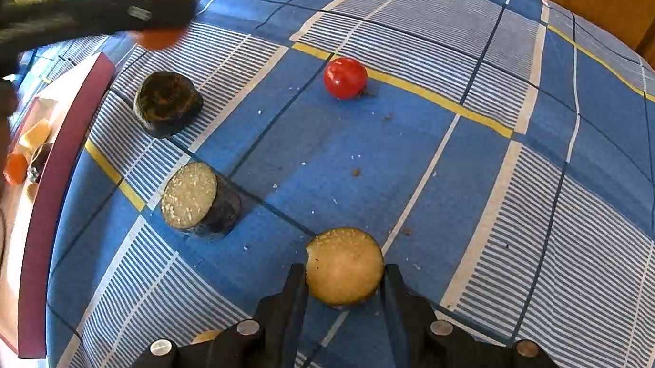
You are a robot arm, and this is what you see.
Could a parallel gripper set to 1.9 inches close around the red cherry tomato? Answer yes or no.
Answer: yes
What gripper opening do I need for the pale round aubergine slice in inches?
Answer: about 1.2 inches
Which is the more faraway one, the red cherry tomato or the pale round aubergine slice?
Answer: the red cherry tomato
